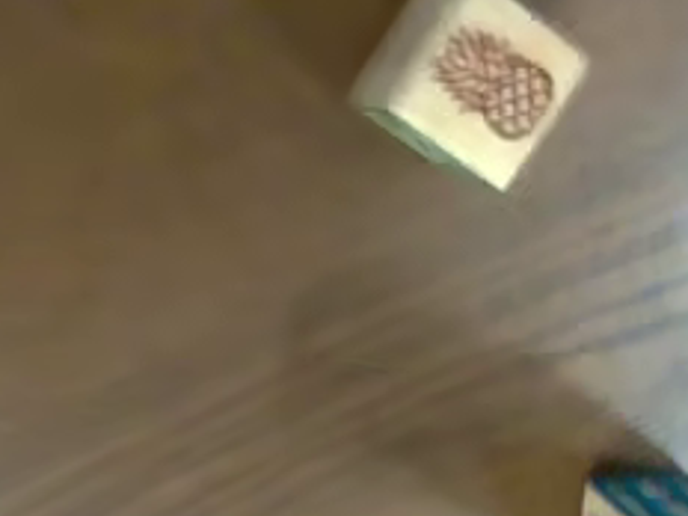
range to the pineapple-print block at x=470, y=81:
18.7 cm
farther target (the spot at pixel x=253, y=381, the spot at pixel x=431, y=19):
the spot at pixel x=253, y=381
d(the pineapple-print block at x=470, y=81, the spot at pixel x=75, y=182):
8.4 cm
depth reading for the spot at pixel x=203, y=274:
21.3 cm
